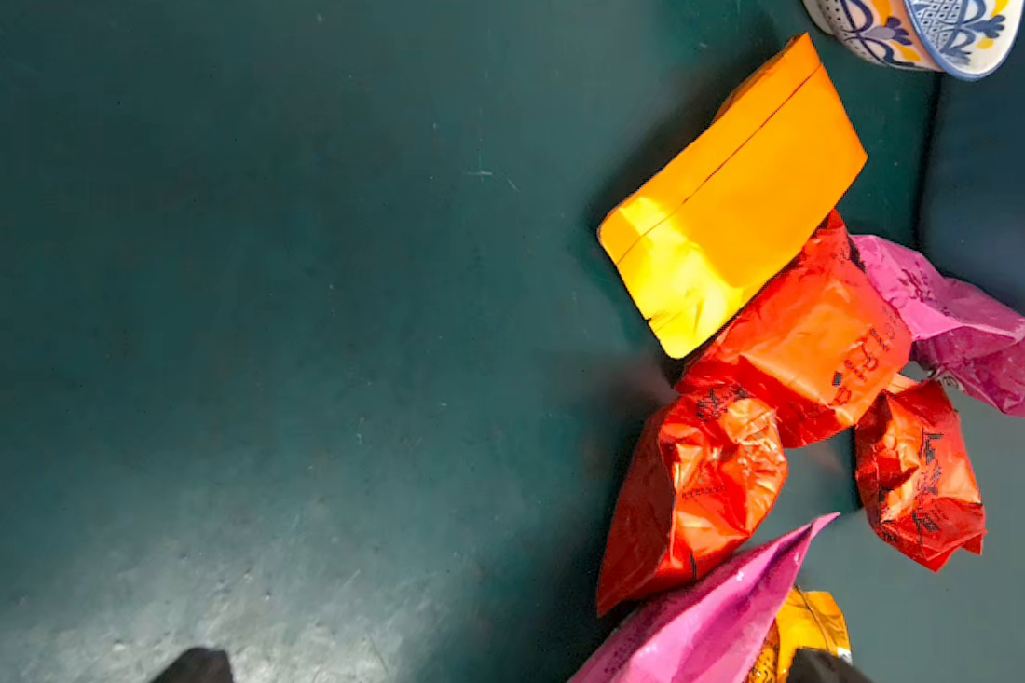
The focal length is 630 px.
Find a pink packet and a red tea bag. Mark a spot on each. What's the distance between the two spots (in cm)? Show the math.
Pink packet: at (971, 335), depth ~ 27.2 cm
Red tea bag: at (915, 475), depth ~ 27.3 cm
Gap across the image ~ 6.2 cm
Depth gap = 27.3 - 27.2 = 0.1 cm
Straight-line distance = sqrt(gap across the image**2 + depth gap**2) = sqrt(6.2**2 + 0.1**2) = 6.2 cm
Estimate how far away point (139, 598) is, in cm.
14.1
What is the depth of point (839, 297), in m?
0.22
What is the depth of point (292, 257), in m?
0.16
